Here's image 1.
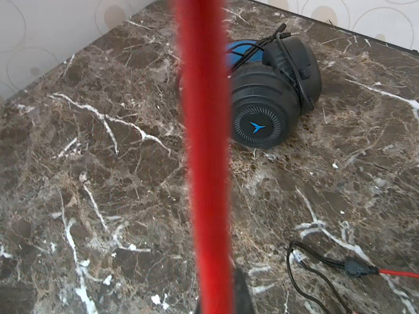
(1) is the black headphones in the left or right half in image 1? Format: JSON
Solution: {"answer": "right"}
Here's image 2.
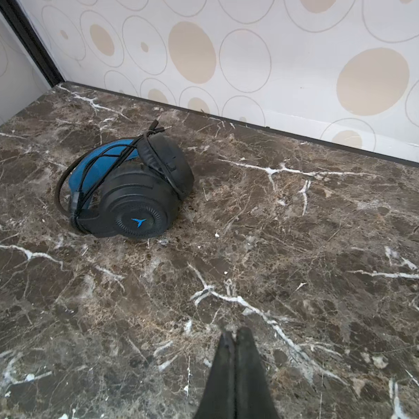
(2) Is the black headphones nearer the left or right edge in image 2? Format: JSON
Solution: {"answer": "left"}
